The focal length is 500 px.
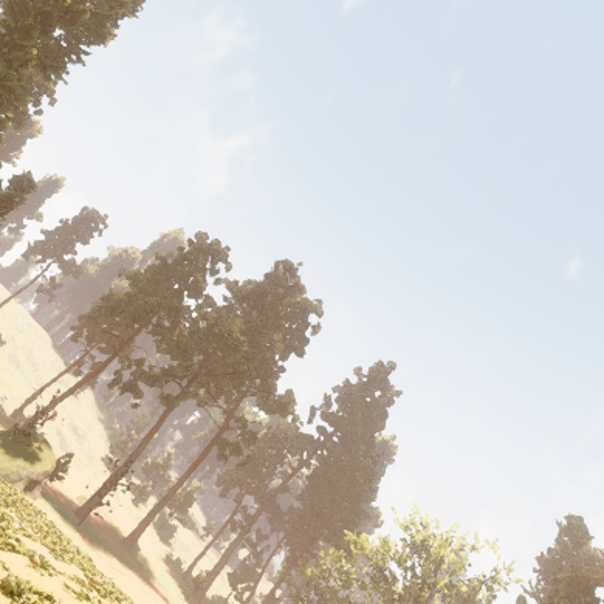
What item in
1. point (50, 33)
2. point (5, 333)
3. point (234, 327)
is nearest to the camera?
point (50, 33)

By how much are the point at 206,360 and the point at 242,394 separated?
8512mm

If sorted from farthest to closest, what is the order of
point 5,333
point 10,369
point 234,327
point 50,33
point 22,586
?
1. point 5,333
2. point 10,369
3. point 234,327
4. point 50,33
5. point 22,586

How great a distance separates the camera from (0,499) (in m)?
27.4

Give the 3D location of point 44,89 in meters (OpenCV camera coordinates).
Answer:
(-24.89, -20.50, 44.82)

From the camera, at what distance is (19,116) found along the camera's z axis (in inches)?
1686

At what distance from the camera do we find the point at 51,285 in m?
74.4

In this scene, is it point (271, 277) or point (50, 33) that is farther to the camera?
point (271, 277)

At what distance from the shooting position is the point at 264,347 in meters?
62.5

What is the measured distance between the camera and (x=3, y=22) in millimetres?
32226

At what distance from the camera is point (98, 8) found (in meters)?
39.2

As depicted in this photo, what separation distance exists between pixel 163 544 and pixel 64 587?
210 ft

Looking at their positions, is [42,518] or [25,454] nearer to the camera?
[42,518]

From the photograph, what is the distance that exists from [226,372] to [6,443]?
84.2 feet

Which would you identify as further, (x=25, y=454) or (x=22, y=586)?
(x=25, y=454)

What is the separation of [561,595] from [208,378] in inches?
1595

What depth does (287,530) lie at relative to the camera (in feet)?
241

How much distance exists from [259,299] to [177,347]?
1165 centimetres

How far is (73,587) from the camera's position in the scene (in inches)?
596

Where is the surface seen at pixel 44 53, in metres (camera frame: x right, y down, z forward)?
(-21.49, -20.65, 38.53)

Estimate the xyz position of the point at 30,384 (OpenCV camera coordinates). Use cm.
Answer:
(-4225, 1265, 7442)

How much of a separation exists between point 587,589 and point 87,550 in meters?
46.0

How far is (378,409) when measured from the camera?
79735mm
